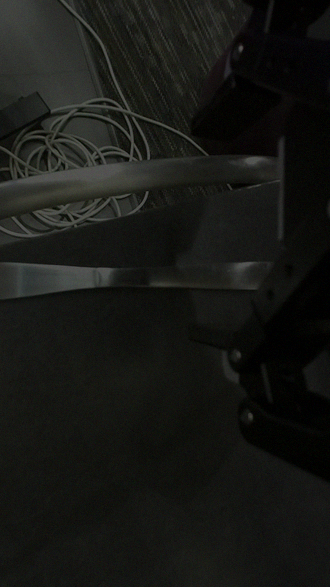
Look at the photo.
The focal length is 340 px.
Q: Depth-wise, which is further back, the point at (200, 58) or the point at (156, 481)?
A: The point at (200, 58)
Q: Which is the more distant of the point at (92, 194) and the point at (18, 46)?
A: The point at (18, 46)
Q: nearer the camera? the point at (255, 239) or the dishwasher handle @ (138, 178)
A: The point at (255, 239)
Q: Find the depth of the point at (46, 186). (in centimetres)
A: Roughly 25.7 centimetres
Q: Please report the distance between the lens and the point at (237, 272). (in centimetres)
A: Roughly 21.4 centimetres
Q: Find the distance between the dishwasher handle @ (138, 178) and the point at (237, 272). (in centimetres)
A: Roughly 12.8 centimetres
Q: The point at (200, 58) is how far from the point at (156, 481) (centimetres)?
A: Roughly 148.6 centimetres
